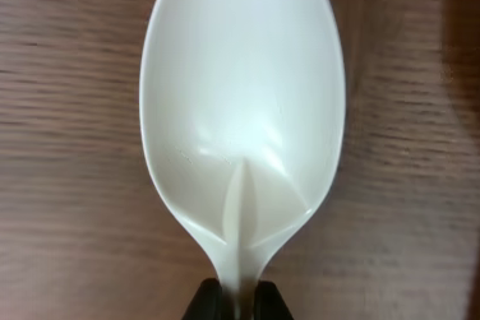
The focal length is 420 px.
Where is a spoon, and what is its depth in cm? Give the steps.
Location: (243, 87)
Opposite edges: (144, 149), (340, 149)
Apparent size = 340 - 144 = 196 px
Actual size ≈ 4.2 cm
Depth = focal length × actual size / apparent size = 420 × 4.2 / 196 = 9.0 cm
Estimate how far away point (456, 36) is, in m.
0.09
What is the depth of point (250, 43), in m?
0.08
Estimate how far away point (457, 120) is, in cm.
9.4
